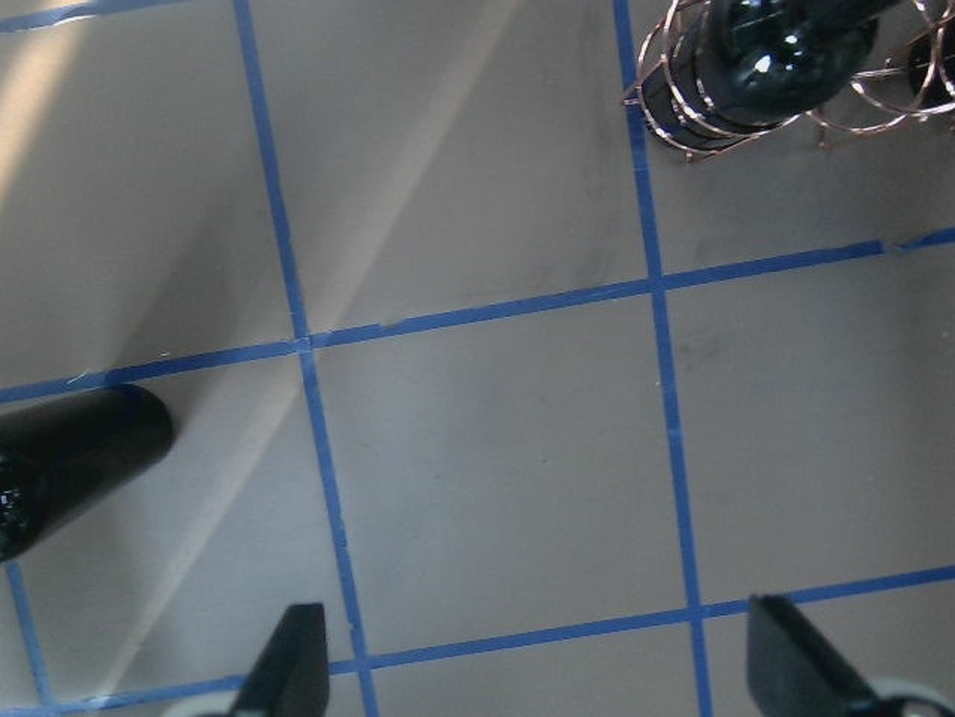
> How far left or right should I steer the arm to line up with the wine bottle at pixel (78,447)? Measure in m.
I'd say 0.234 m left.
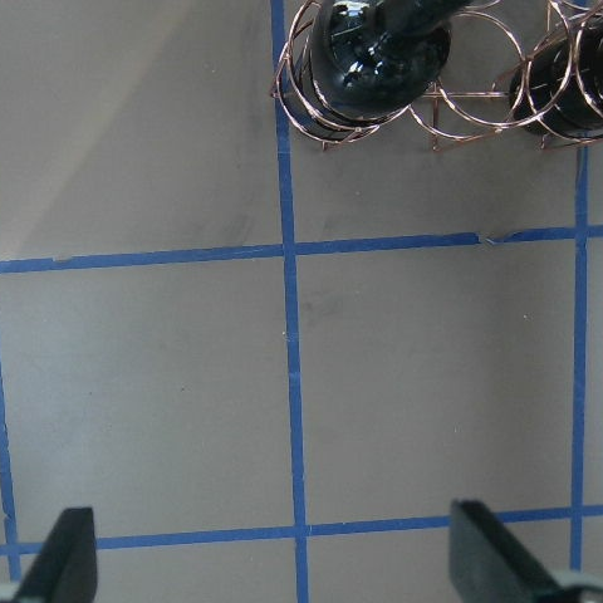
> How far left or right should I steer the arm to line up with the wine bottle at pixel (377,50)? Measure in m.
I'd say 0.061 m right.
